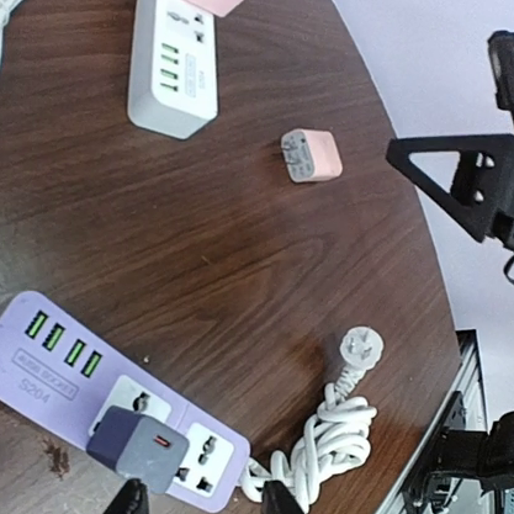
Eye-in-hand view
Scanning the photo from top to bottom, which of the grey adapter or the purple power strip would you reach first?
the purple power strip
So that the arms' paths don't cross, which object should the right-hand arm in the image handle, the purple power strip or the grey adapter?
the grey adapter
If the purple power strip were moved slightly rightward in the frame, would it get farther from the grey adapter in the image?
no
